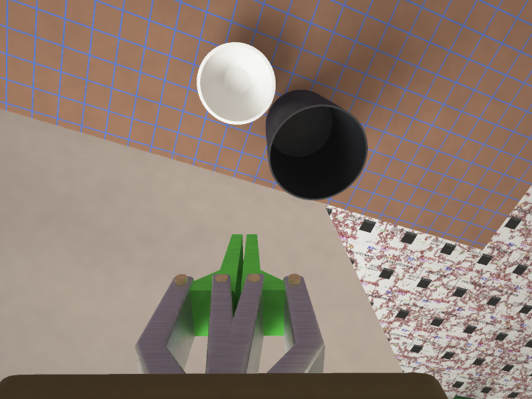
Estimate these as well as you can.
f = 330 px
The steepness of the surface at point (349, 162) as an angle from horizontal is 88°.
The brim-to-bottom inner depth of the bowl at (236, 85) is 4.7cm.
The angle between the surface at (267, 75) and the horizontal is 62°.
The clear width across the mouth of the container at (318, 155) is 11.7cm.
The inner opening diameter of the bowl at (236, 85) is 9.8cm.
